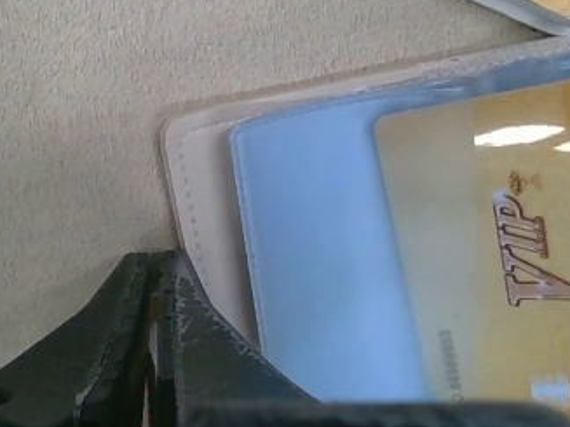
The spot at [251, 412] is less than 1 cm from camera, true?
no
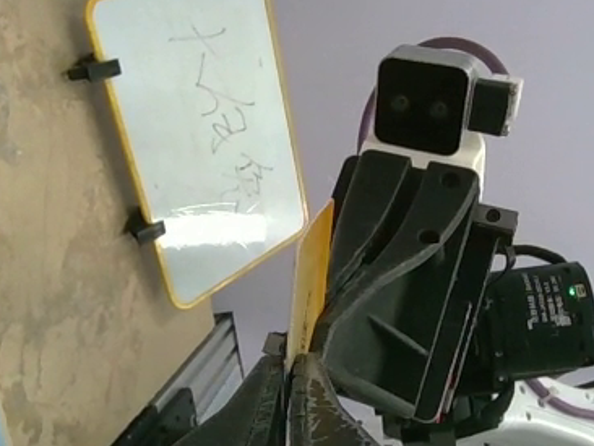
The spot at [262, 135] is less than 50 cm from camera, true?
no
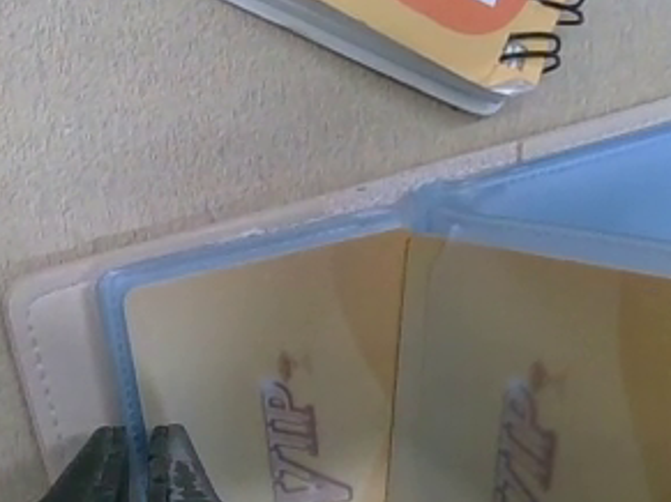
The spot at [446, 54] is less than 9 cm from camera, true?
no
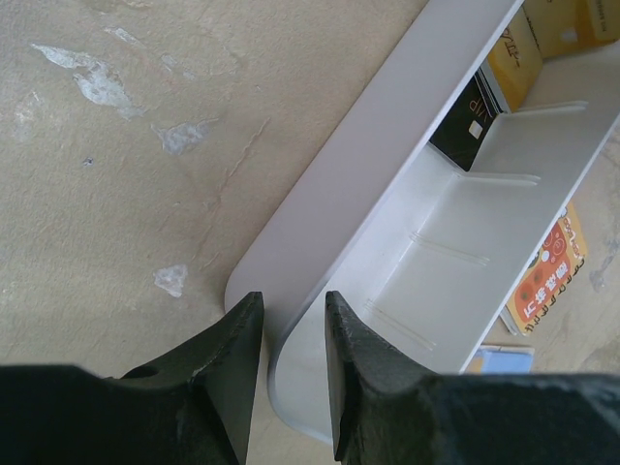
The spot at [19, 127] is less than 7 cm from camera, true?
no
